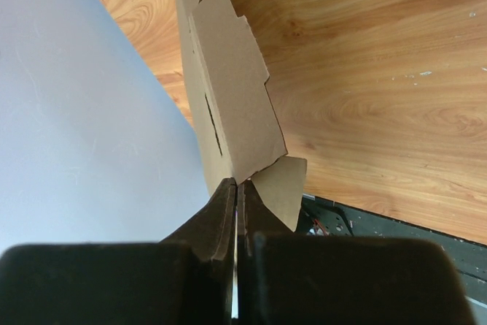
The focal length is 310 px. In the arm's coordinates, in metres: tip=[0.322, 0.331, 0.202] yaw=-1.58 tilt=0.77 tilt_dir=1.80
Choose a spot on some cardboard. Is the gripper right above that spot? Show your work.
Cardboard: at (240, 138)
Where the gripper would land: (410, 5)
Gap right in the image ≈ -0.008 m
Gap up in the image ≈ 0.008 m (as if seen from straight overhead; perspective puts the point's pixel below the landing spot)
Image right, in the arm's axes = (cos(yaw), sin(yaw)) = (cos(-1.58), sin(-1.58)) = (-0.009, -1.000)
Image up, in the arm's axes = (-sin(yaw), cos(yaw)) = (1.000, -0.009)
Move = gap right × image right + gap up × image up = -0.008 × (-0.009, -1.000) + 0.008 × (1.000, -0.009) = (0.008, 0.008) m
New position = tip + move = (0.322, 0.331) + (0.008, 0.008) = (0.330, 0.339) m
Distance to move = √(0.008² + 0.008²) = 0.011 m
Lined up (within 0.02 m)? 0.011 < 0.02, so yes
